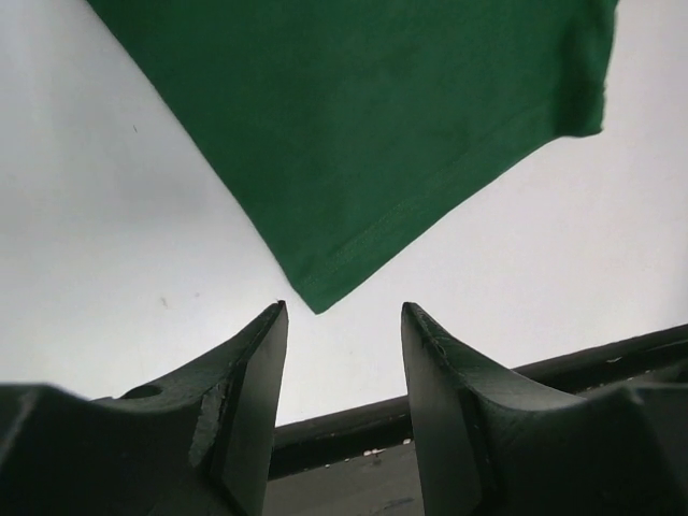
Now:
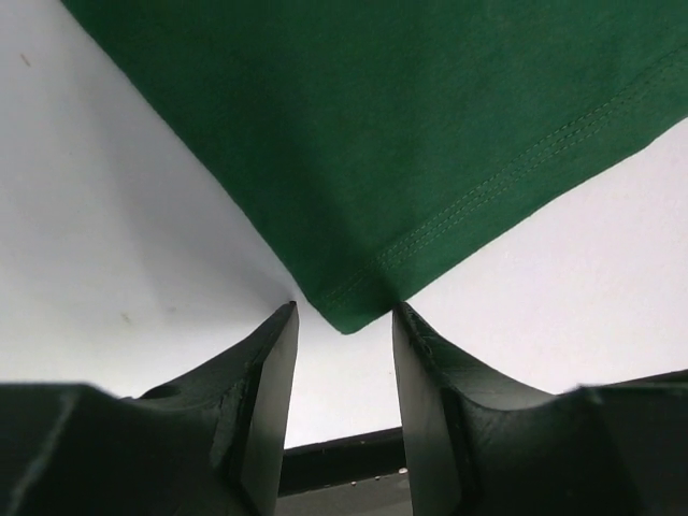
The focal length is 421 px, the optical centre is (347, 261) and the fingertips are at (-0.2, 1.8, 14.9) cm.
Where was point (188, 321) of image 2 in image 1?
[209, 304]
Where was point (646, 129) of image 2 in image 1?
[492, 168]
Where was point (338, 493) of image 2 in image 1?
[313, 478]
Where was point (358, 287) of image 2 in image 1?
[326, 274]
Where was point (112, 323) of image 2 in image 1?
[152, 306]
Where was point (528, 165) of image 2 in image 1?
[427, 190]
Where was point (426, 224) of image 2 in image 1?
[367, 230]
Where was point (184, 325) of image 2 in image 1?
[206, 307]
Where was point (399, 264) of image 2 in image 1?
[353, 258]
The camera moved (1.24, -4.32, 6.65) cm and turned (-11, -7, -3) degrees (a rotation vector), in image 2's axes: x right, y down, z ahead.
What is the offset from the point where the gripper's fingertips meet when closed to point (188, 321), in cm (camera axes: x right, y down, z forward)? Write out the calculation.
In image 1: (209, 304)
Lens distortion: small
Corrected for the turn = (209, 304) rotated by (11, 7, 3) degrees = (264, 217)
Disparity in y = 217 - 321 = -104 px
Pixels from centre = 217 - 261 = -44 px
Depth = (focal length * move down - pixels from centre * move ahead) / disparity = (421 * (-4.32) - (-44) * 6.65) / (-104) = (-1818.72 - (-292.6)) / (-104) = -1526.12 / (-104) = 14.7 cm
Right of the camera = (x - centre x) * depth / focal length = (188 - 347) * 14.7 / 421 = -5.6 cm
Down from the camera = (y - centre y) * depth / focal length = (321 - 261) * 14.7 / 421 = 2.1 cm
Offset = (right, down, depth) - fingertips = (-5.6, 2.1, 14.7) - (-0.2, 1.8, 14.9) = (-5.4, 0.3, -0.2) cm
Would the fingertips close on that exact spot? no
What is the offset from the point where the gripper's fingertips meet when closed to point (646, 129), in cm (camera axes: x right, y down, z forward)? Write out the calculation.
In image 1: (492, 168)
Lens distortion: small
Corrected for the turn = (492, 168) rotated by (11, 7, 3) degrees = (572, 81)
Disparity in x = 572 - 646 = -74 px
Pixels from centre = 572 - 347 = 225 px
Depth = (focal length * move right - pixels from centre * move ahead) / disparity = (421 * 1.24 - 225 * 6.65) / (-74) = (522.04 - 1496.25) / (-74) = -974.21 / (-74) = 13.2 cm
Right of the camera = (x - centre x) * depth / focal length = (646 - 347) * 13.2 / 421 = 9.4 cm
Down from the camera = (y - centre y) * depth / focal length = (129 - 261) * 13.2 / 421 = -4.1 cm
Offset = (right, down, depth) - fingertips = (9.4, -4.1, 13.2) - (-0.2, 1.8, 14.9) = (9.6, -5.9, -1.7) cm
Would the fingertips close on that exact spot? no
